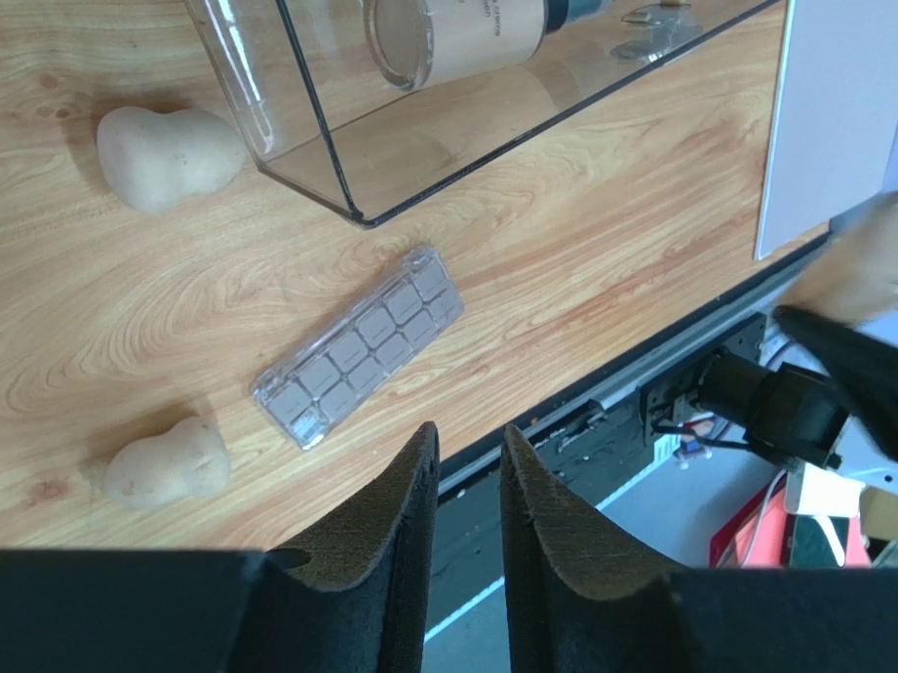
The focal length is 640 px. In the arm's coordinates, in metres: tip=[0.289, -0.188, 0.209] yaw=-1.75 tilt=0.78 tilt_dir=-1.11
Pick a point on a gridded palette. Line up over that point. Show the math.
Gridded palette: at (318, 383)
Where the gripper would land: (202, 249)
Offset right in the image: about 0.045 m
Offset up in the image: about -0.081 m
Image right, in the arm's axes = (cos(yaw), sin(yaw)) = (cos(-1.75), sin(-1.75)) = (-0.178, -0.984)
Image up, in the arm's axes = (-sin(yaw), cos(yaw)) = (0.984, -0.178)
Move = offset right * image right + offset up * image up = 0.045 * (-0.178, -0.984) + (-0.081) * (0.984, -0.178) = (-0.088, -0.030) m
Goal = tip + move = (0.289, -0.188) + (-0.088, -0.030) = (0.201, -0.218) m
Length of the move = sqrt((-0.088)^2 + (-0.030)^2) = 0.093 m
Lined up before moving (within 0.02 m)? 0.093 >= 0.02, so no
